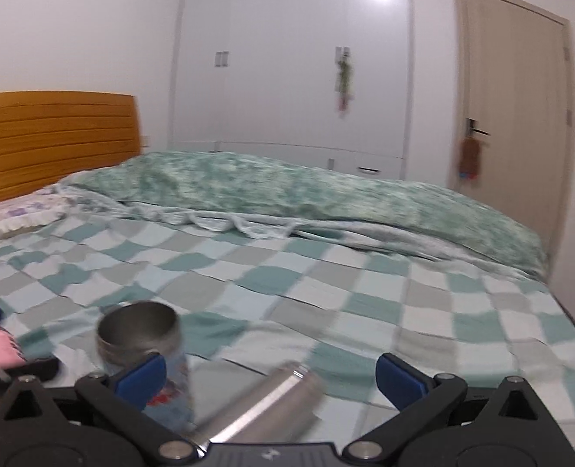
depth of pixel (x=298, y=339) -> 41.0 centimeters
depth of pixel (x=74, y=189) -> 103.2 centimeters
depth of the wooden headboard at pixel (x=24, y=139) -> 108.1 centimeters
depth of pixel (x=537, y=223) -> 160.5 centimeters
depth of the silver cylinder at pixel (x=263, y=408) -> 23.3 centimeters
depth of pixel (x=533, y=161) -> 154.0 centimeters
